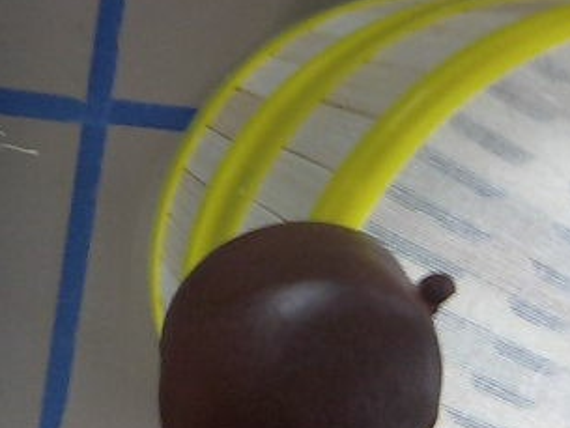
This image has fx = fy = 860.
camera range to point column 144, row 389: 14.0in.
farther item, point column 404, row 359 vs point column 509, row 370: Point column 509, row 370.
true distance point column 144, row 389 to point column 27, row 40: 5.9in.
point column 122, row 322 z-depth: 13.6in.
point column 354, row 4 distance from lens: 13.1in.
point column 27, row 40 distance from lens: 12.0in.
